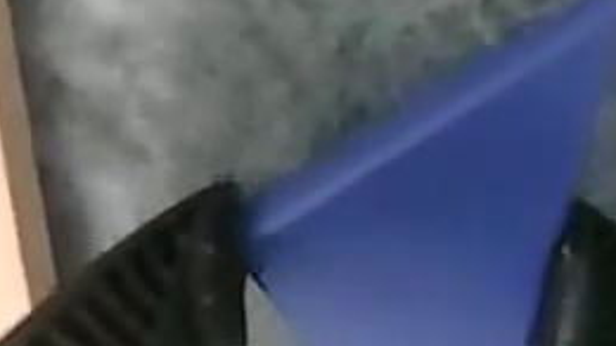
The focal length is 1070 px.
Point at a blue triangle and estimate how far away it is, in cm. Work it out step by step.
Location: (399, 252)
Edge pixels: (289, 177), (548, 254)
Size in the image = sqrt((548 - 289)^2 + (254 - 177)^2) = 270 px
Actual size ≈ 2.7 cm
Distance = focal length * actual size / size in the image = 1070 * 2.7 / 270 = 10.7 cm
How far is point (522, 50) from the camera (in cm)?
10.2
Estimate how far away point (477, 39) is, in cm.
10.9
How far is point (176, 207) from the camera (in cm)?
11.1
